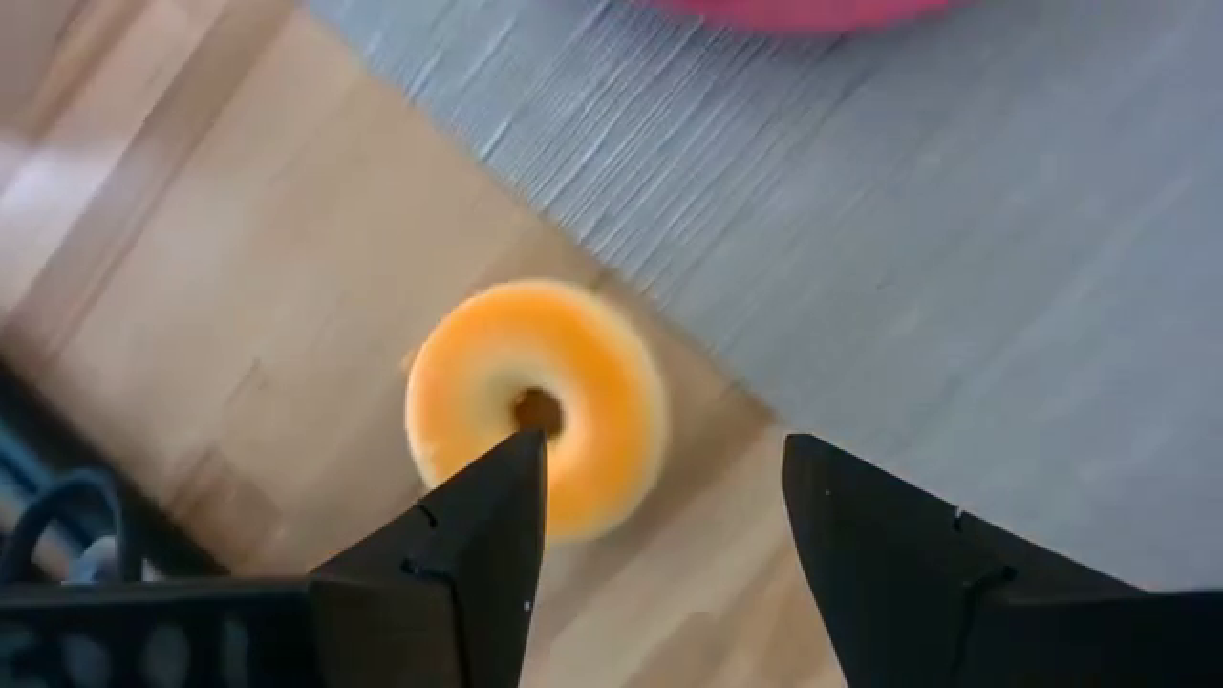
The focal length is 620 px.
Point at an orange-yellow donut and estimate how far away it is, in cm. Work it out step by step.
Pixel: (539, 406)
Edge pixels: (421, 348), (661, 458)
Span in the image = sqrt((661 - 421)**2 + (458 - 348)**2) = 264 px
True span ~ 9.2 cm
Depth = focal length * true span / span in the image = 620 * 9.2 / 264 = 21.6 cm
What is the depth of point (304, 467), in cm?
25.0
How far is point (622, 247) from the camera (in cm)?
22.5
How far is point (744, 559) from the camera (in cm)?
23.3
